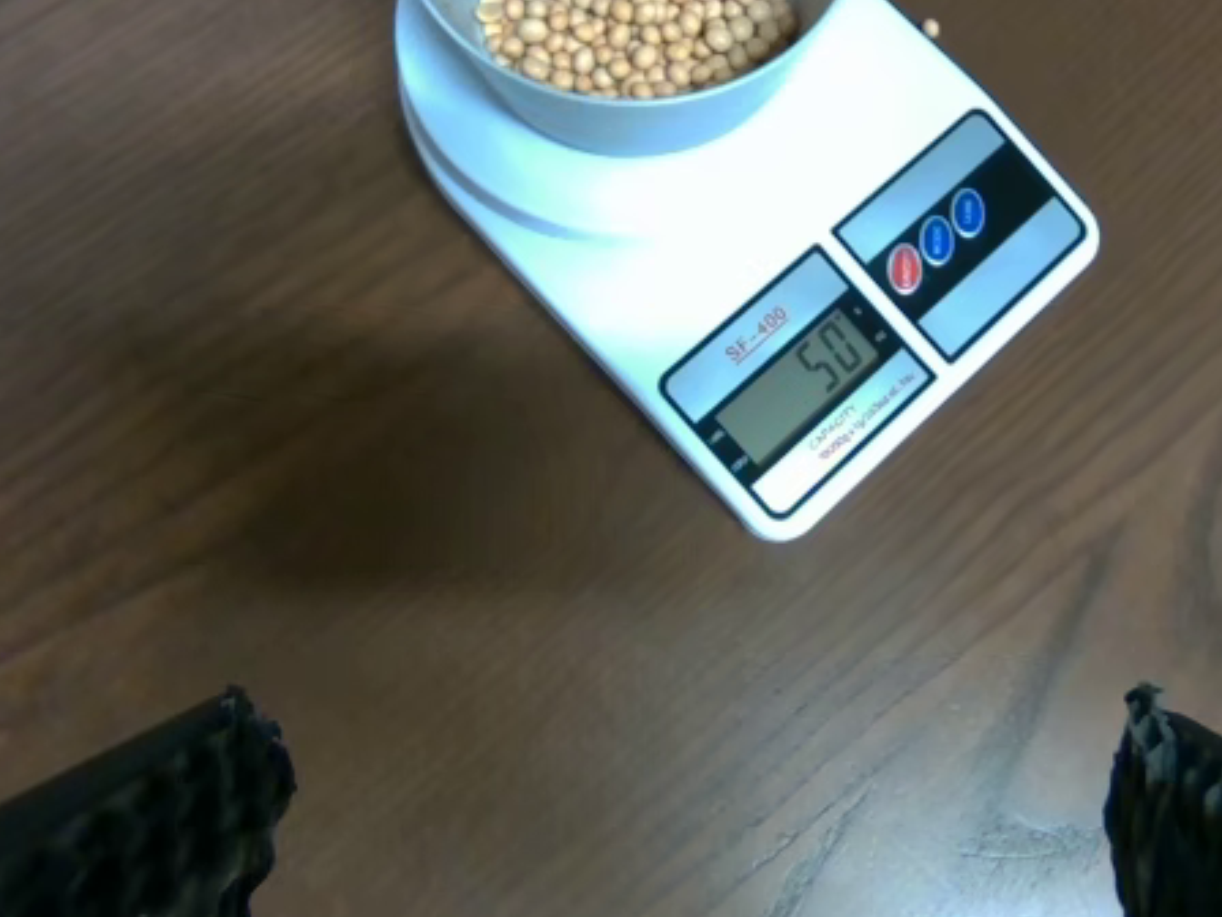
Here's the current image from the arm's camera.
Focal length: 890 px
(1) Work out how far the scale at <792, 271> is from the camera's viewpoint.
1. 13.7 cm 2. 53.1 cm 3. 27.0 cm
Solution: 3. 27.0 cm
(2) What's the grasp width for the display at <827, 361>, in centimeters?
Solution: 2.0 cm
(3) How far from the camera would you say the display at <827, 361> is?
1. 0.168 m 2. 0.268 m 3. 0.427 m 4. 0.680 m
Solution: 2. 0.268 m
